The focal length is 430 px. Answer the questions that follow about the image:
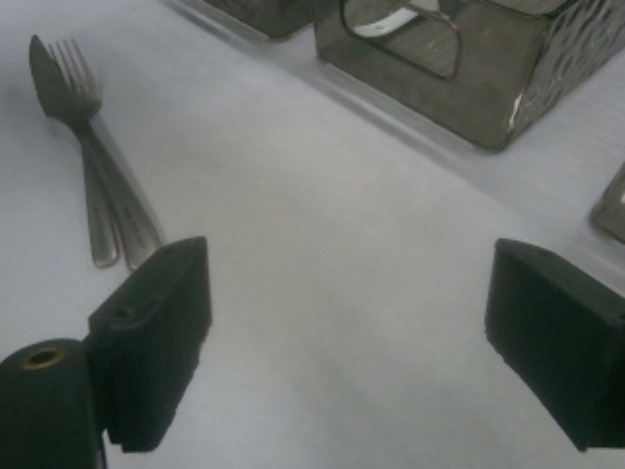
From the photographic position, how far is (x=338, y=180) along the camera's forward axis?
232 millimetres

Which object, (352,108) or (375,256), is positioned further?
(352,108)

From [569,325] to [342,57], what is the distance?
0.243 m

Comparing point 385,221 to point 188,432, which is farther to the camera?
point 385,221

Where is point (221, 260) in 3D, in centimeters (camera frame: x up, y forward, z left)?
(-1.3, 20.8, 4.4)

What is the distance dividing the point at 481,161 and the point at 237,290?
5.77 inches

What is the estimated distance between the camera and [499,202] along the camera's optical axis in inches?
8.41

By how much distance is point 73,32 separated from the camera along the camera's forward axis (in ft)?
1.159

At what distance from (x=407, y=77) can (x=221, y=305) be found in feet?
0.535

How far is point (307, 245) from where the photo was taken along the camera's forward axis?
0.683 ft

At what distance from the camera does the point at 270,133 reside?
259 mm

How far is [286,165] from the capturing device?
0.242 meters

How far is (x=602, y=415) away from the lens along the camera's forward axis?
69 mm

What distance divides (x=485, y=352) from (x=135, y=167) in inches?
8.34

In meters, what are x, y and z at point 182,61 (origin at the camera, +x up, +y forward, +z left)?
(0.128, 0.314, 0.096)

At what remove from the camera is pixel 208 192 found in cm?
23.5

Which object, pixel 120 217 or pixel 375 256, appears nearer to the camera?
pixel 375 256
